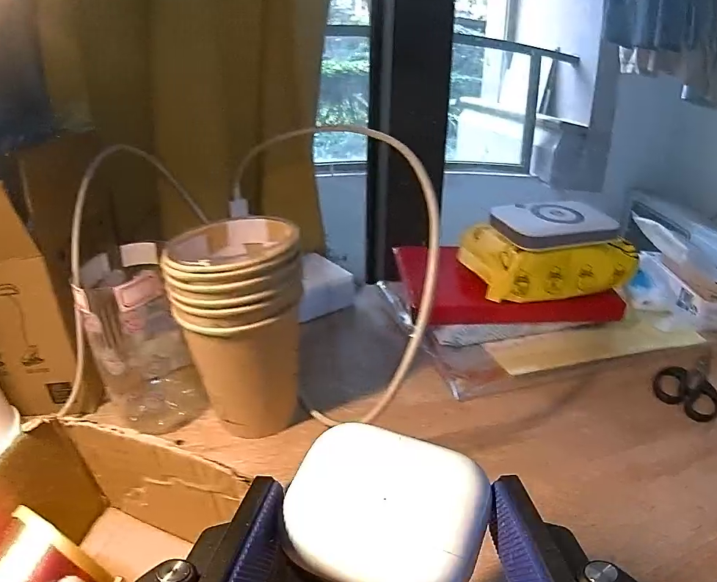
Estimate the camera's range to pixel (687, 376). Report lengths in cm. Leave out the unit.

28

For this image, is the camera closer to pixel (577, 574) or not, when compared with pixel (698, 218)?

Yes.

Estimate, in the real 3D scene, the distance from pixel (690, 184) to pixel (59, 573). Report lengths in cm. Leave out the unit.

253

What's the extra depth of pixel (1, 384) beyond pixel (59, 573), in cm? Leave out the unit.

13

